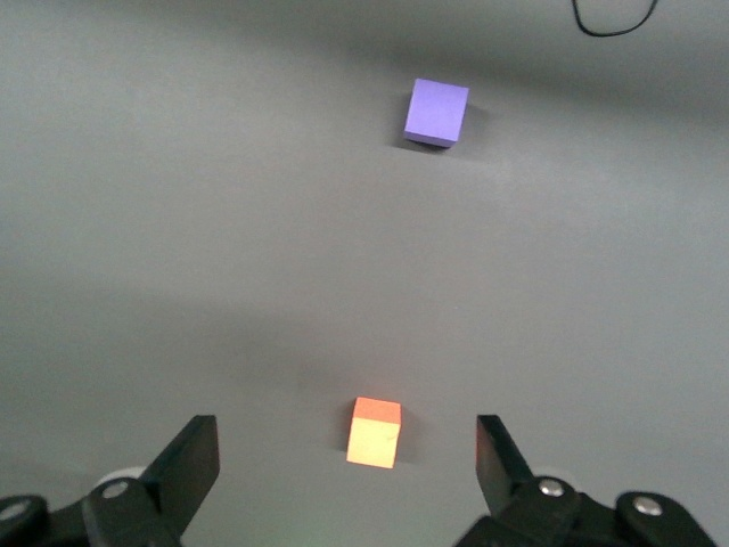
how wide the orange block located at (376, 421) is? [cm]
6
